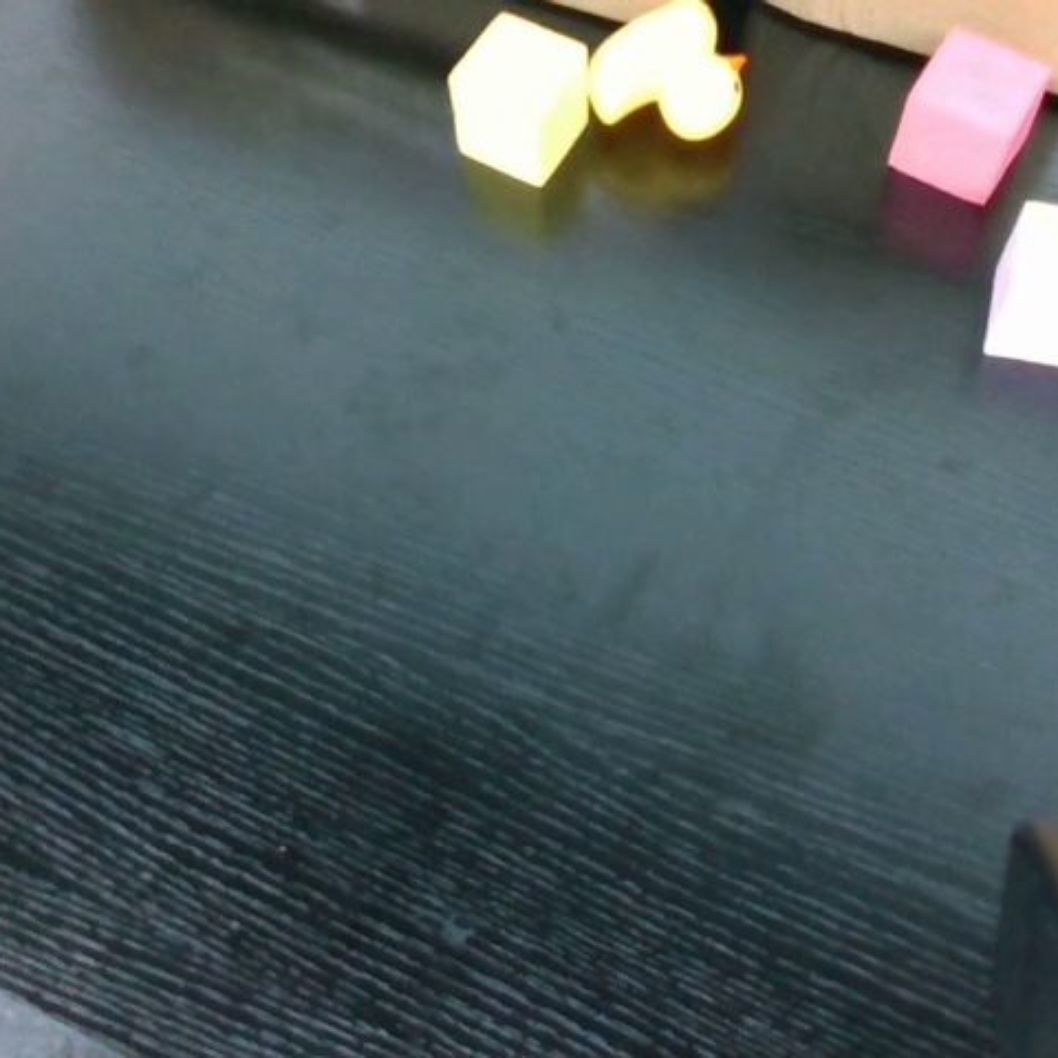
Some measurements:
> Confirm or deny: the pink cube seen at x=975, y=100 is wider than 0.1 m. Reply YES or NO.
NO
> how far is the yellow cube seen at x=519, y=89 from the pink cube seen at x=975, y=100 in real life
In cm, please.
15.9 cm
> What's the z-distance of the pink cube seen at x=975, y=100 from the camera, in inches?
18.5 in
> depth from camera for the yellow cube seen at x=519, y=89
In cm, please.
47.5 cm
